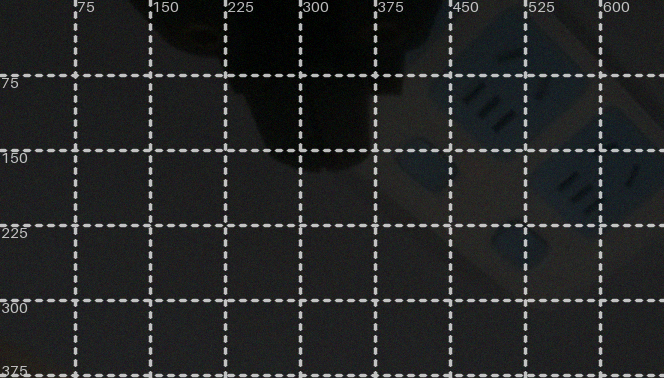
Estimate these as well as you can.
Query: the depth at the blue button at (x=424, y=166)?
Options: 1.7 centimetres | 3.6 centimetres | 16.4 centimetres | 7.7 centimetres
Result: 16.4 centimetres
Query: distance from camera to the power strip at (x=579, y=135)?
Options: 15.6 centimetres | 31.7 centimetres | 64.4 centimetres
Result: 15.6 centimetres
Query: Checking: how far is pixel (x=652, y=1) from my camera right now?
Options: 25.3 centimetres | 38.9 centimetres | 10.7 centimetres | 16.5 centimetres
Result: 16.5 centimetres
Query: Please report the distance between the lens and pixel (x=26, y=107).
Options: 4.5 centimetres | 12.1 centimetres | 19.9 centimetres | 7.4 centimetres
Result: 19.9 centimetres
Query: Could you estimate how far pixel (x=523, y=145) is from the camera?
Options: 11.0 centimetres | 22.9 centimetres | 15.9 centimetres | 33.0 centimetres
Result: 15.9 centimetres
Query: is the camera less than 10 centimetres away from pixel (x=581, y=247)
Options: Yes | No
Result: No
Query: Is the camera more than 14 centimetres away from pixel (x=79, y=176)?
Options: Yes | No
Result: Yes
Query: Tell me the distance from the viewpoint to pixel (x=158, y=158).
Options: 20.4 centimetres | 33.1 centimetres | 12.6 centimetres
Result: 20.4 centimetres
